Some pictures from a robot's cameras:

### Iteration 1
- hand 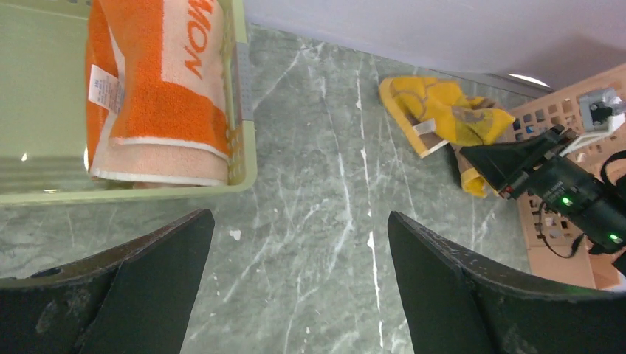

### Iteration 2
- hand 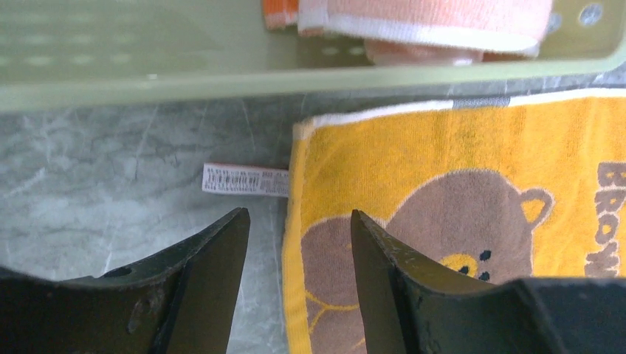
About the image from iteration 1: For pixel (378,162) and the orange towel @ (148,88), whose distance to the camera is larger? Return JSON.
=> {"result": "pixel (378,162)"}
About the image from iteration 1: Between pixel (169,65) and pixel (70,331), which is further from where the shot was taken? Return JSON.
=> {"result": "pixel (169,65)"}

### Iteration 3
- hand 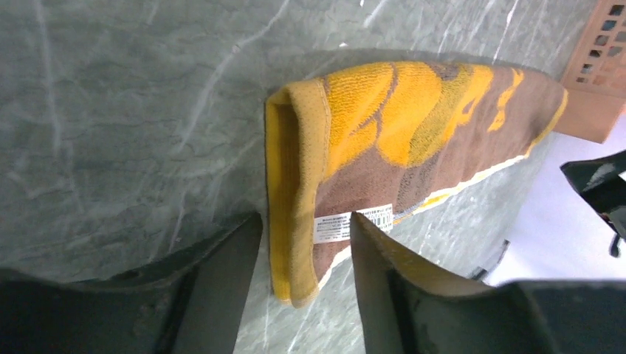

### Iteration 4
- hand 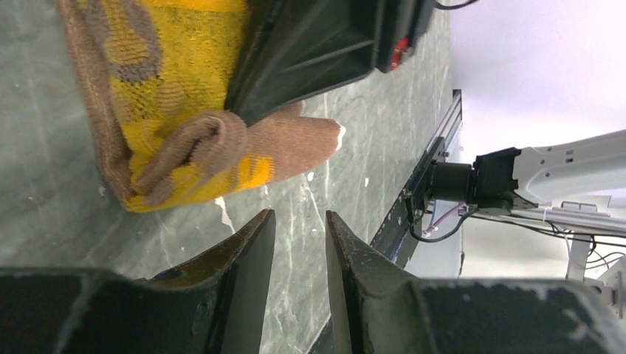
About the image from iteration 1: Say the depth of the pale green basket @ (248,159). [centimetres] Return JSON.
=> {"result_cm": 28.2}
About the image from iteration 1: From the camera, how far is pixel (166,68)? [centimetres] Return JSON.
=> {"result_cm": 25.5}
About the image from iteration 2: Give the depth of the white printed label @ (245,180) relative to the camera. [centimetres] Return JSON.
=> {"result_cm": 17.6}
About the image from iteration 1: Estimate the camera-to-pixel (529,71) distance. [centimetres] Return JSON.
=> {"result_cm": 61.4}
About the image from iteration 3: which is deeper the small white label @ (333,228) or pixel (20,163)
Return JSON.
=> {"result": "small white label @ (333,228)"}
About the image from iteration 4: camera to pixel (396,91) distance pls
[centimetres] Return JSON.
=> {"result_cm": 39.2}
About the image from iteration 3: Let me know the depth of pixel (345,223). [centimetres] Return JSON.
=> {"result_cm": 17.7}
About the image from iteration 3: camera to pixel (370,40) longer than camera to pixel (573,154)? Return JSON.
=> {"result": false}
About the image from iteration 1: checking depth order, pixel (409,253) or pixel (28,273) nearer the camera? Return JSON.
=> {"result": "pixel (409,253)"}
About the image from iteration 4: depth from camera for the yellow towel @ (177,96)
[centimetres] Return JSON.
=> {"result_cm": 13.2}
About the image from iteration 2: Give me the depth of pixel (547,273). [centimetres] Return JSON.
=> {"result_cm": 26.9}
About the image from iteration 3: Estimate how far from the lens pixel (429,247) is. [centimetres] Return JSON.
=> {"result_cm": 37.2}
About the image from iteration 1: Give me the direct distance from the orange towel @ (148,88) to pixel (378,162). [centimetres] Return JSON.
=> {"result_cm": 30.7}
